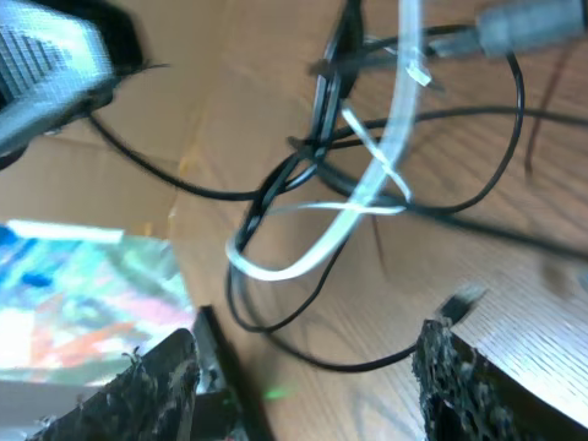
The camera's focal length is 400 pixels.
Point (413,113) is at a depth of 371 millimeters.
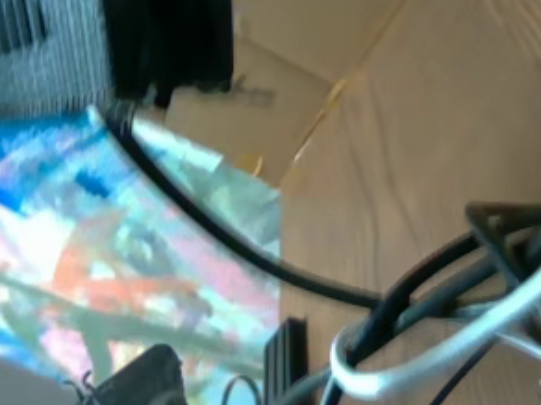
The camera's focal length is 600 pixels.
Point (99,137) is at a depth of 1005 millimeters.
